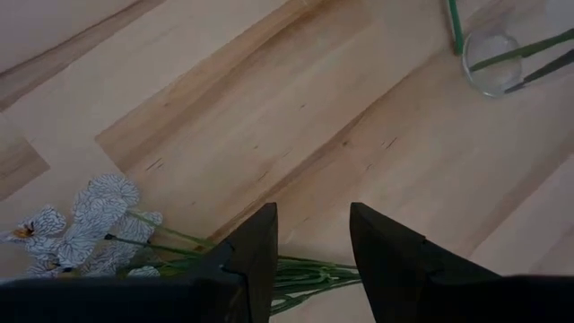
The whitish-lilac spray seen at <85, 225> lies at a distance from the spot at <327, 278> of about 14.6 centimetres.
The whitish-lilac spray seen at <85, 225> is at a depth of 14.8 centimetres.
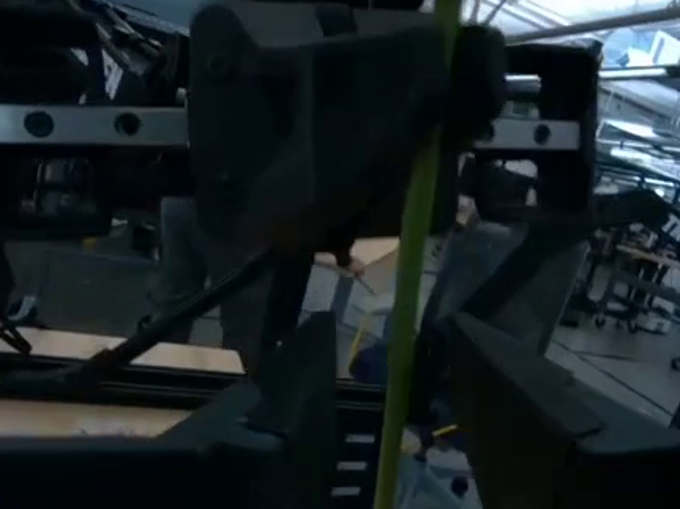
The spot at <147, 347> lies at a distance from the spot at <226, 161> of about 54.3 centimetres.
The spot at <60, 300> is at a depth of 271.7 centimetres.
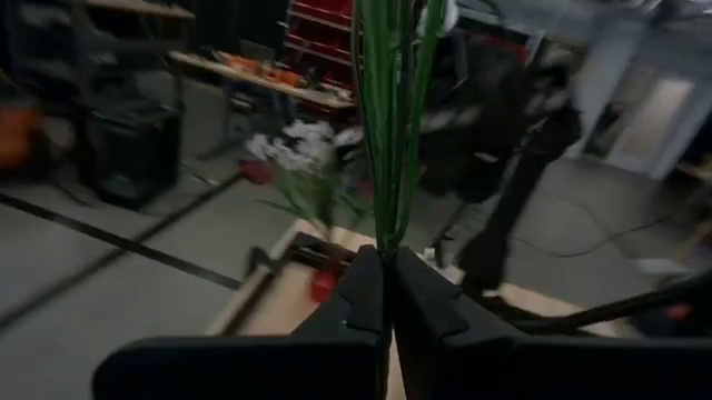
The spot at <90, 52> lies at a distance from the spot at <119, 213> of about 173.5 centimetres.
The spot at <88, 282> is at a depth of 165.1 centimetres.
